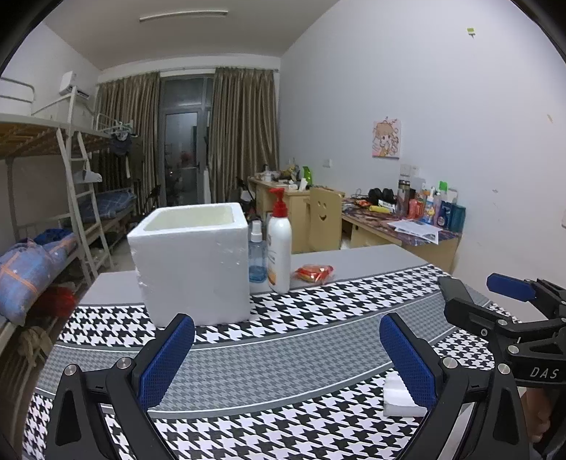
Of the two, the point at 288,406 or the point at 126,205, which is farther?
the point at 126,205

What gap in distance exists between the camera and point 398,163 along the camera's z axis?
1.403 meters

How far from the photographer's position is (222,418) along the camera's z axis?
171 mm

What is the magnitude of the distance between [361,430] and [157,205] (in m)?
3.856

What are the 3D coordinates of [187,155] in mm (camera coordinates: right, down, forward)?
(-1656, -1311, 3507)

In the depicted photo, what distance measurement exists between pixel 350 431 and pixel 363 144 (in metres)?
1.954

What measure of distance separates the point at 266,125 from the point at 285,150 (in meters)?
0.654

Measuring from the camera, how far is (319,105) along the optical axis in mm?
2344

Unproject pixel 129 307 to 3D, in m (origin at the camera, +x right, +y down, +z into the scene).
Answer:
(-0.297, 0.142, 0.340)

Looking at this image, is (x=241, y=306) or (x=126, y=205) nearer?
(x=241, y=306)

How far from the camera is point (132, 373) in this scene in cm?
5.5

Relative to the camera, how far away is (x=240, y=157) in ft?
11.976

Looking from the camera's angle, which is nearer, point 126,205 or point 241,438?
point 241,438

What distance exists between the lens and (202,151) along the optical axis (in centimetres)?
357.0

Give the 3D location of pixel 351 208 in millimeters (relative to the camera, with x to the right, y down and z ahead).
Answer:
(401, -131, 1280)

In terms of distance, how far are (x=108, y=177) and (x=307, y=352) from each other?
4.150 metres

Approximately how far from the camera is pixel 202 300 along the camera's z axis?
0.307m

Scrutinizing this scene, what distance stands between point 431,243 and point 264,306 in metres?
0.765

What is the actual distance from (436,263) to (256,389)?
107.6 centimetres

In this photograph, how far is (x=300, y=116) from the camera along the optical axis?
2850 millimetres

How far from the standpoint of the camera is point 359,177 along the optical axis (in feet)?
6.087

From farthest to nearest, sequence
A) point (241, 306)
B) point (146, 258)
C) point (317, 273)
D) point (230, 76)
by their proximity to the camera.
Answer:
point (230, 76) → point (317, 273) → point (241, 306) → point (146, 258)

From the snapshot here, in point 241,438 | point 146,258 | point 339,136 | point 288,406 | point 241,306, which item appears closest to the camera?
point 241,438
